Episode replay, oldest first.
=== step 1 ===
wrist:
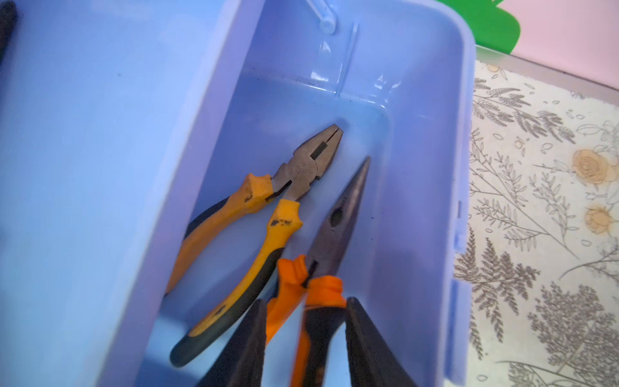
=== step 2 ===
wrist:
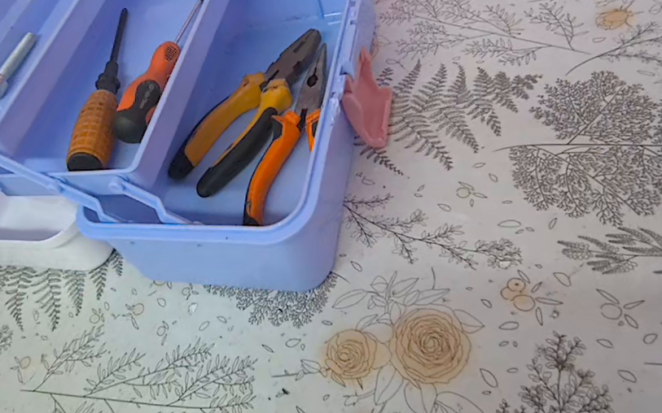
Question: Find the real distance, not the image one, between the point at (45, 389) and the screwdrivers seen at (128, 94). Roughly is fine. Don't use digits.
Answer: seven inches

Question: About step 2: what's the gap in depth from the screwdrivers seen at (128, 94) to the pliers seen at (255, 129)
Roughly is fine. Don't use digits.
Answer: three inches

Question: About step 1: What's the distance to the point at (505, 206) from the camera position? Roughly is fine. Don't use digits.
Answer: six inches

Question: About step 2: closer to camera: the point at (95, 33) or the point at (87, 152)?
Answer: the point at (87, 152)

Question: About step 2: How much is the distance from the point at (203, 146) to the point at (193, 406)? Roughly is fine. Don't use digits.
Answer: seven inches

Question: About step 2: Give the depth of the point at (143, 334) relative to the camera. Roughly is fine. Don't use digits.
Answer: fourteen inches

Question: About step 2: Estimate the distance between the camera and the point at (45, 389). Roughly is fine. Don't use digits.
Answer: thirteen inches

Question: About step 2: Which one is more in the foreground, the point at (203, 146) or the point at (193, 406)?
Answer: the point at (193, 406)

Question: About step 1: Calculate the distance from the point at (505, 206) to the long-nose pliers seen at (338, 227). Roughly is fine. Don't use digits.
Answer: five inches

